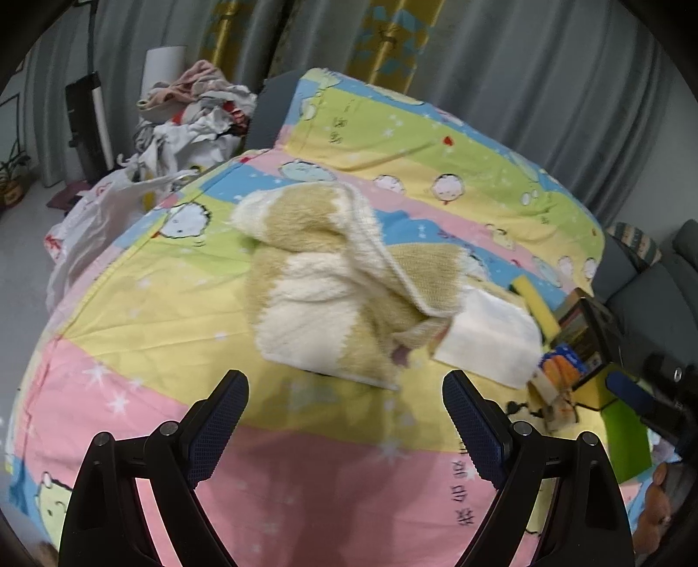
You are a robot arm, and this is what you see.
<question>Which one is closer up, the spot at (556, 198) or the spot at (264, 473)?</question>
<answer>The spot at (264, 473).</answer>
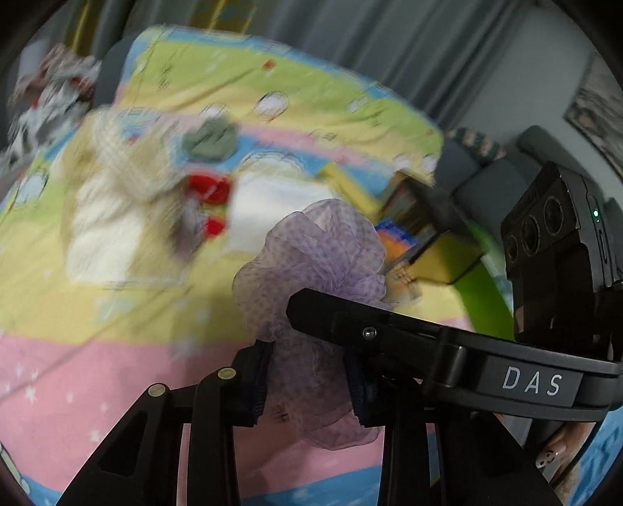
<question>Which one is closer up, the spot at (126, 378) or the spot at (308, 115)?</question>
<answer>The spot at (126, 378).</answer>
